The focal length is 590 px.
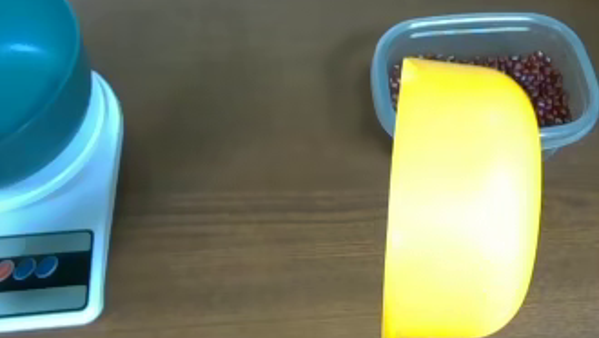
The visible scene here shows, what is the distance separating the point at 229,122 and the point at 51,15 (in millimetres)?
147

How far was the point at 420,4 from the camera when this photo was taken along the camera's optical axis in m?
0.554

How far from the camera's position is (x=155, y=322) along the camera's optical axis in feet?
1.377

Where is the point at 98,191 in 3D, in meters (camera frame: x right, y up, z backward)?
(-0.140, -0.016, -0.450)

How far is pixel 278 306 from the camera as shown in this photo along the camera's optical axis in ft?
1.365

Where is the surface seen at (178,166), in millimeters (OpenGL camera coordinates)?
(-91, 2, -483)

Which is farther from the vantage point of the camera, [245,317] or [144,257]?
[144,257]

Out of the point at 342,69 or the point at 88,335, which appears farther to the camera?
the point at 342,69

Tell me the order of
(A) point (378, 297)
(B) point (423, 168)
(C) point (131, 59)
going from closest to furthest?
1. (B) point (423, 168)
2. (A) point (378, 297)
3. (C) point (131, 59)

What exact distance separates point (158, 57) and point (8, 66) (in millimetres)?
114

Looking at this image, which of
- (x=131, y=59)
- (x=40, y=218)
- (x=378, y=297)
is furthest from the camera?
(x=131, y=59)

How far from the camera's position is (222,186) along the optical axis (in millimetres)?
470

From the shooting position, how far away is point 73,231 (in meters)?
0.437

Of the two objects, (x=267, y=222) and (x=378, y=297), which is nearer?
(x=378, y=297)

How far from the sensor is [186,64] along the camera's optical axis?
1.764 feet

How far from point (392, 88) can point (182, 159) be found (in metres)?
0.177

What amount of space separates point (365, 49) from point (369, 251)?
0.195 meters

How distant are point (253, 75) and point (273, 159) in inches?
3.47

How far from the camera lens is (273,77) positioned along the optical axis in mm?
521

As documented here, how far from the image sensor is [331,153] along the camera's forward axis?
18.72 inches

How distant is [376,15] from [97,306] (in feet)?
1.114

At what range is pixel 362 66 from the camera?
0.521 meters

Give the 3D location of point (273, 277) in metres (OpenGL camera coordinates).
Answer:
(-0.017, -0.077, -0.427)
